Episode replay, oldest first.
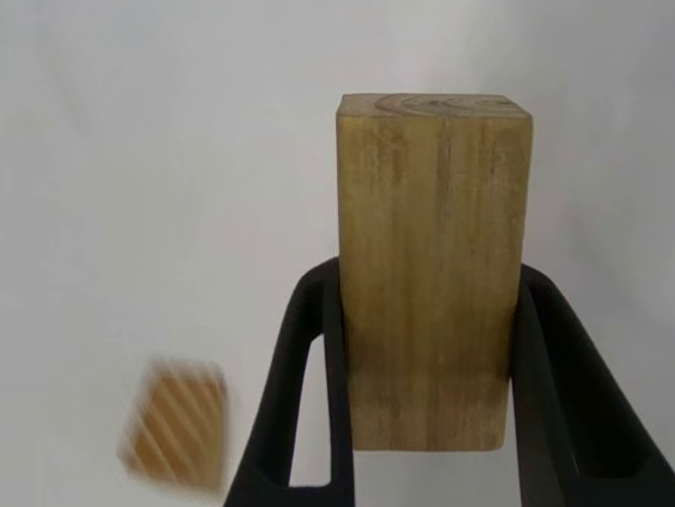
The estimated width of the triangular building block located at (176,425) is 0.036 m.
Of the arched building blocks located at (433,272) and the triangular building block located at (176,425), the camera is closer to the arched building blocks.
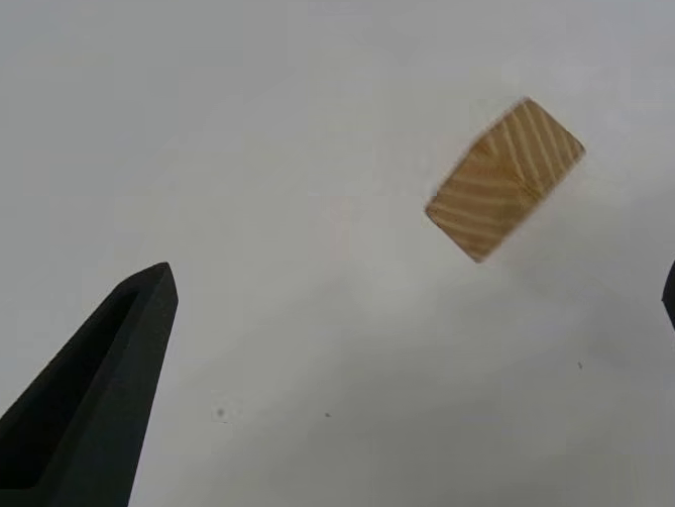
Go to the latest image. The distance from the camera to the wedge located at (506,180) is 0.188 m.
